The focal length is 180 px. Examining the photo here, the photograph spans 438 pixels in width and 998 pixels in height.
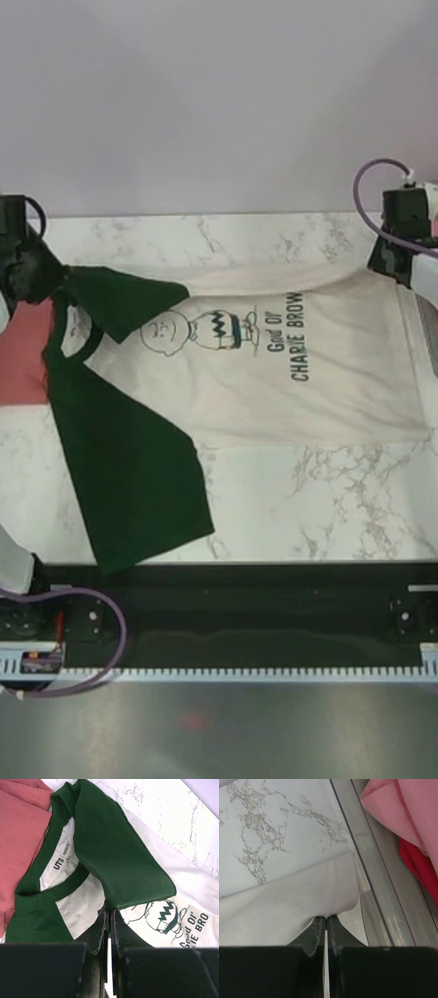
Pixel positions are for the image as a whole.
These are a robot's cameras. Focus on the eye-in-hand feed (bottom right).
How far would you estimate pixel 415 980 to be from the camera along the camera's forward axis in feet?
0.10

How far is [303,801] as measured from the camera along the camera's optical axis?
8.43 inches

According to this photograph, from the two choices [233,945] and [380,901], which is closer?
[380,901]

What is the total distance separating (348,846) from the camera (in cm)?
20.7

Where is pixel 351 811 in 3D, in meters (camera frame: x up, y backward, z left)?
(0.088, -0.206, -0.027)

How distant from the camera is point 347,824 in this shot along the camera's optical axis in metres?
0.21

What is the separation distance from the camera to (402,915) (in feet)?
0.65

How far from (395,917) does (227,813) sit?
0.802 ft

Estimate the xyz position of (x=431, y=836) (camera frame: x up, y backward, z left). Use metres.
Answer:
(0.044, -0.150, -0.087)

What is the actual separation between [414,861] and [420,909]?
5.5cm

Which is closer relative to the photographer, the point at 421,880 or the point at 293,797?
the point at 421,880

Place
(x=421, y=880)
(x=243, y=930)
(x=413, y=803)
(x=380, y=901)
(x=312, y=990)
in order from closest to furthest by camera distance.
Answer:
(x=312, y=990)
(x=413, y=803)
(x=421, y=880)
(x=380, y=901)
(x=243, y=930)

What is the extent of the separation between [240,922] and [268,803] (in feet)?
0.50

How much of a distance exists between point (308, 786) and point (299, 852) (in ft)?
0.26

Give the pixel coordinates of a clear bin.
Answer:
(389, 911)

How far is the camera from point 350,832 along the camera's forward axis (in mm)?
206

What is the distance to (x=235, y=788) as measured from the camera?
227mm

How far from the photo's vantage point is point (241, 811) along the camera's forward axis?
0.23 m
